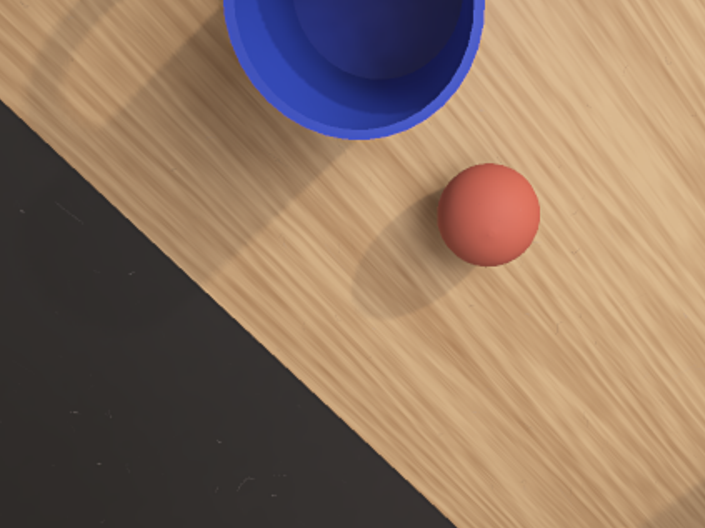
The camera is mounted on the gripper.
Input: Kindly provide the distance between the mug seen at column 354, row 15 and the ball seen at column 489, row 215. Roughly is fine. Reply in plain English.
Output: 0.10 m or so.
Input: Estimate the real-world distance between point column 492, row 199 and point column 309, row 37. Roughly is fine. Reply in plain English.
Output: approx 0.10 m
Input: point column 377, row 235 further than 0.1 m from cam
True or false?
Output: True.
Input: point column 259, row 512 or the mug seen at column 354, row 15 nearer to camera
Reply in plain English.
Output: The mug seen at column 354, row 15, it seems.
Input: From the camera's point of view, is point column 194, row 513 or the ball seen at column 489, row 215 farther away? Reply in plain English.
Output: The more distant is point column 194, row 513.
Input: Find the distance between point column 457, row 363 and point column 194, row 513. Roughly is fine. Reply in plain English.
Output: Roughly 0.18 m.
Input: Tell me if point column 49, row 244 is nearer to the camera than 0.2 m. True or false?
Output: False.
